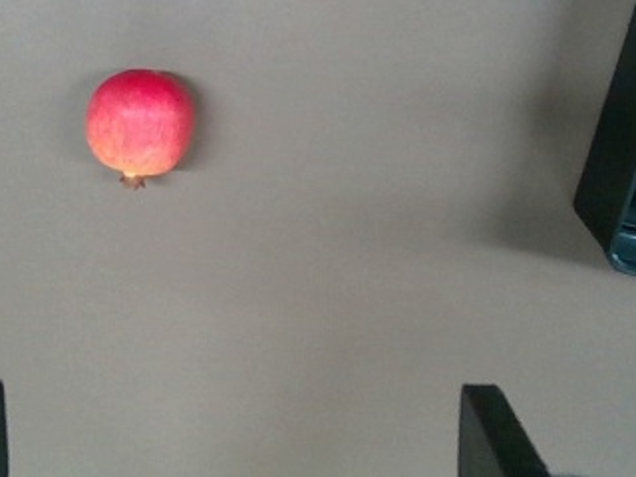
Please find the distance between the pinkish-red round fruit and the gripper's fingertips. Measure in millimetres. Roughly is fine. 388
